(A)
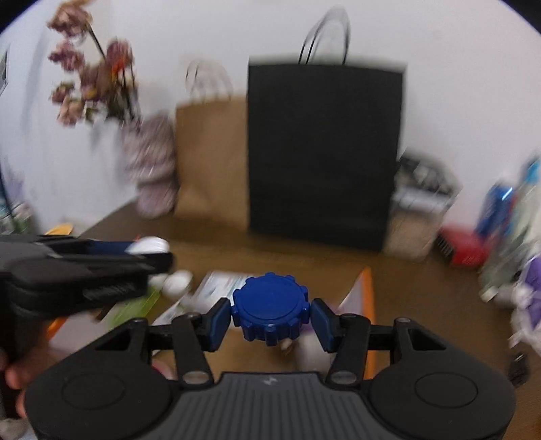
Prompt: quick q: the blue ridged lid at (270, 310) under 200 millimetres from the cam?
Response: Yes.

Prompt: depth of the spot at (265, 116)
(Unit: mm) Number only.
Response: 371

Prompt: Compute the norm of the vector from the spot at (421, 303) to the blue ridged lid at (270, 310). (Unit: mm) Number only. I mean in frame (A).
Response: 295

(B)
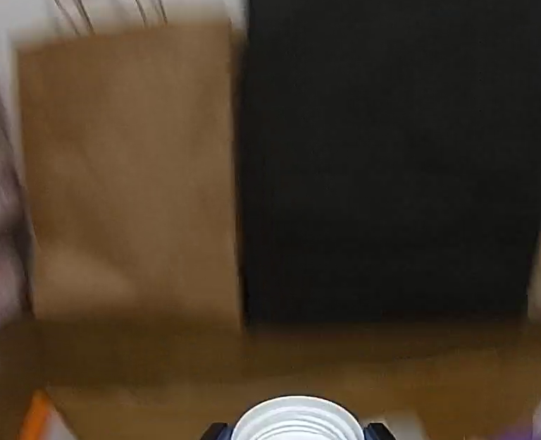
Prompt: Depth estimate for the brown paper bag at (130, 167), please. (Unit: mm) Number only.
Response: 436

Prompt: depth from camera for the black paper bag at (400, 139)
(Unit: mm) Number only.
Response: 389

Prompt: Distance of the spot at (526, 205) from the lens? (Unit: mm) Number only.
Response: 405

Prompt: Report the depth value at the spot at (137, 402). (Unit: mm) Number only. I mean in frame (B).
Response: 267

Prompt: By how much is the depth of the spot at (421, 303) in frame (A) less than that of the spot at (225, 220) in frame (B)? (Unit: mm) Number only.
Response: 112

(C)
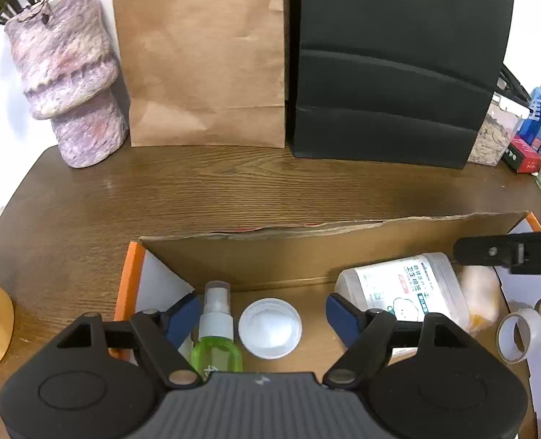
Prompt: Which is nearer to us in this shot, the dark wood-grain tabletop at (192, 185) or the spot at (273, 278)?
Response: spot at (273, 278)

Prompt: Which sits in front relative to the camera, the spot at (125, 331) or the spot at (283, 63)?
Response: spot at (125, 331)

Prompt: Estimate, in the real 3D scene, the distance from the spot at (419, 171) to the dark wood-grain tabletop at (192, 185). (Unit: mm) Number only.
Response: 274

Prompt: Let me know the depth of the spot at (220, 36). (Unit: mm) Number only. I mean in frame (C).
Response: 234

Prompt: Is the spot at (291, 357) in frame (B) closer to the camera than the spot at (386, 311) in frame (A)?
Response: No.

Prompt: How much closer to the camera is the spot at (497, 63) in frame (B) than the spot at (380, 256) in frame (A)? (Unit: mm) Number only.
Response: 59

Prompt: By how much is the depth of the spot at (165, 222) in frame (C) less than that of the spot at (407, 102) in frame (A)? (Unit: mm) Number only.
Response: 118

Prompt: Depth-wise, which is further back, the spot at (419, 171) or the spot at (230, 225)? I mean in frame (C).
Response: spot at (419, 171)

